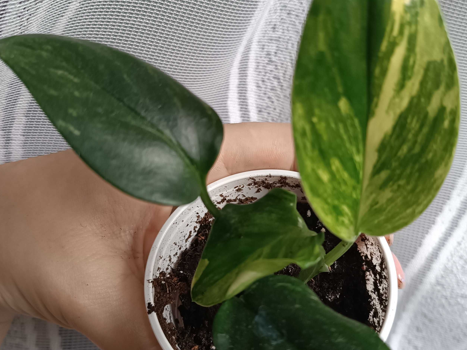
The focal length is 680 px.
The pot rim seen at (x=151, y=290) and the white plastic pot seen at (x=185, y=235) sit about 0.030 m from each other.
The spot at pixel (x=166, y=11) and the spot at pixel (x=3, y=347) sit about 0.200 m from each other.
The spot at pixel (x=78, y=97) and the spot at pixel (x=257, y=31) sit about 0.193 m from each other.
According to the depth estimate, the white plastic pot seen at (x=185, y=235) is 0.272 m from the camera.
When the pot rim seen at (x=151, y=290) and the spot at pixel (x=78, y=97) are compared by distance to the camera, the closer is the spot at pixel (x=78, y=97).
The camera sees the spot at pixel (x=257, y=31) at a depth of 0.361 m.
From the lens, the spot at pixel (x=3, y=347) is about 0.371 m away.
